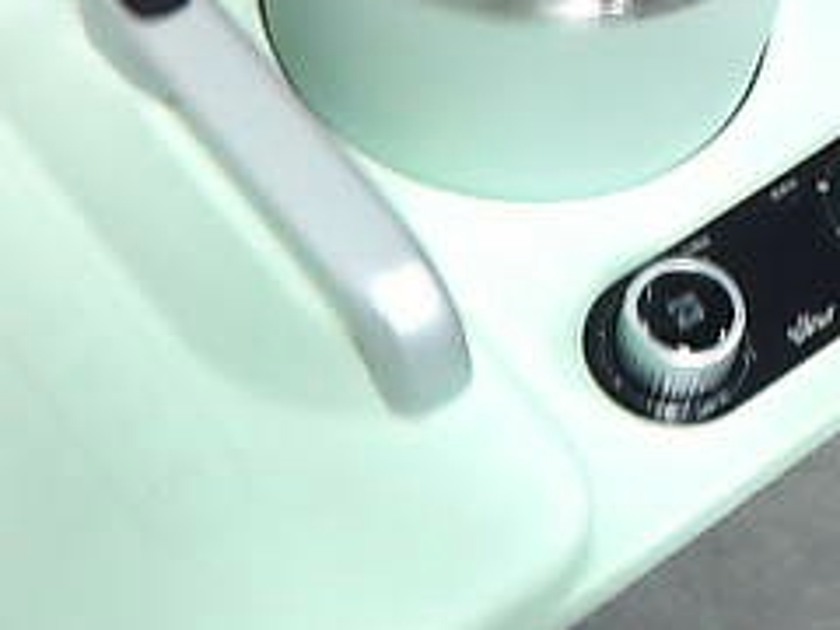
<question>How wide is the knob at 677,341 where the fingers would close on it? Tell me briefly.</question>
<answer>Edge to edge, the knob at 677,341 spans 3.4 cm.</answer>
